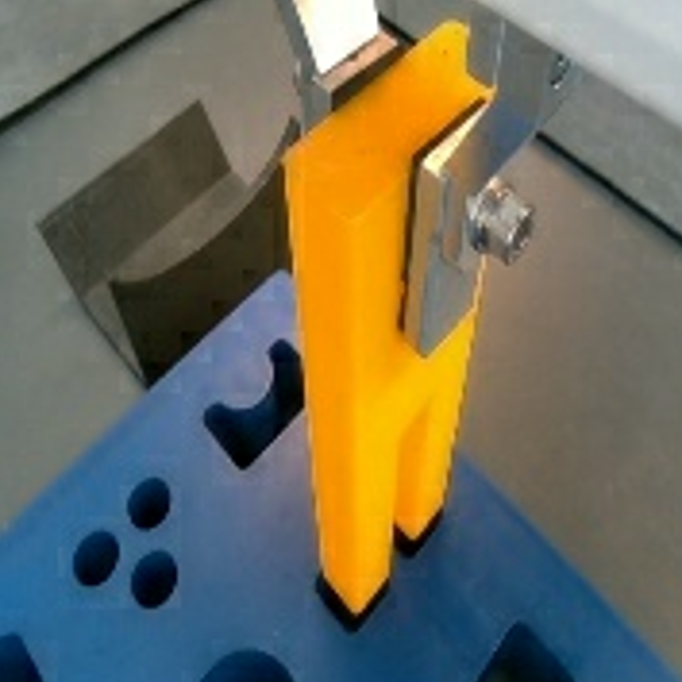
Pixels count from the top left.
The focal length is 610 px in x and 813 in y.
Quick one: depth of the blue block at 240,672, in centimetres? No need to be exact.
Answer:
24
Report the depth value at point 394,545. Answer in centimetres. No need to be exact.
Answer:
25
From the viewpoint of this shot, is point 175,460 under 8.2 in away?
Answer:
No
